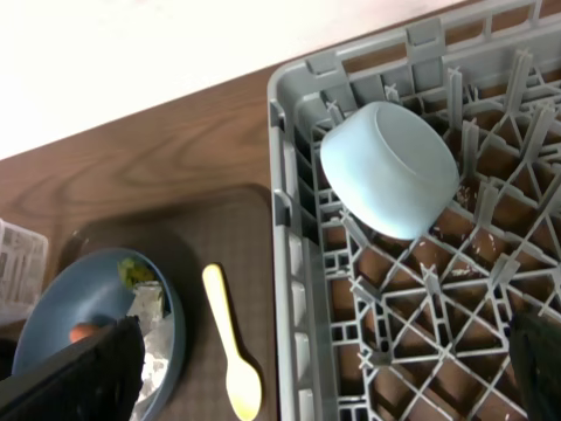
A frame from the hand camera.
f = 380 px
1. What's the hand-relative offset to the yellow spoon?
2.8 in left, 8.7 in down and 7.2 in forward.
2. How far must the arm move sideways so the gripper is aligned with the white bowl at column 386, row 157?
It's 1.9 in right.
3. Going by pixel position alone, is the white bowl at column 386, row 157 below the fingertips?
No.
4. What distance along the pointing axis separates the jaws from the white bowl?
Still 8.0 in.
